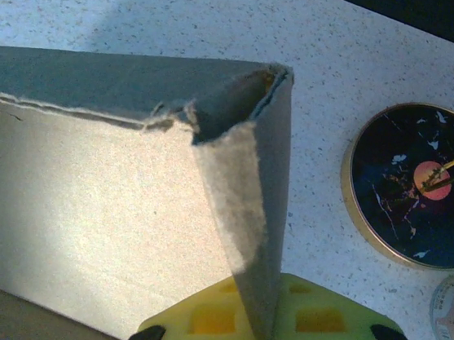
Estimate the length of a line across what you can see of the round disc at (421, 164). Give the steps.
Real size ≈ 15.0 cm
Edges: (414, 103), (433, 267)
Size in pixels = √((433 - 414)² + (267 - 103)²) = 165 px
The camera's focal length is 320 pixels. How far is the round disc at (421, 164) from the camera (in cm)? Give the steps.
Depth = focal length × real size / size in pixels = 320 × 15.0 / 165 = 29.1 cm
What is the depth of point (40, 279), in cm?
18.0
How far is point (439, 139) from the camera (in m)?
0.296
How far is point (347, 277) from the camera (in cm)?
27.1
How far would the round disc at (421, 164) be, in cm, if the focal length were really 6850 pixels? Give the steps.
Depth = focal length × real size / size in pixels = 6850 × 15.0 / 165 = 622.7 cm
